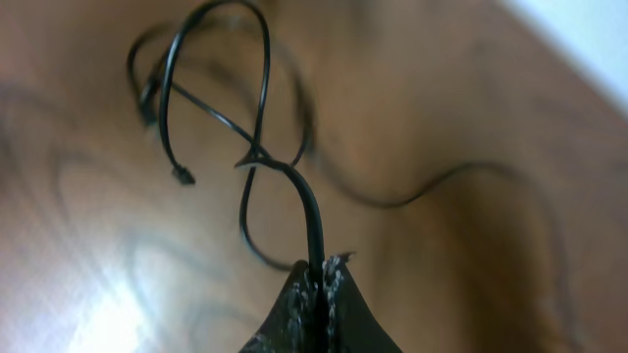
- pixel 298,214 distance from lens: 34.9 cm
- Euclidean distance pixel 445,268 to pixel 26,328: 41.9 cm
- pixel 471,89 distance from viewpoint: 42.8 cm
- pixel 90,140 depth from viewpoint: 33.3 cm
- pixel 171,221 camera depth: 32.6 cm
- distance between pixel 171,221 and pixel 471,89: 40.9 cm
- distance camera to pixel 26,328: 28.5 cm
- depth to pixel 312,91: 38.8 cm
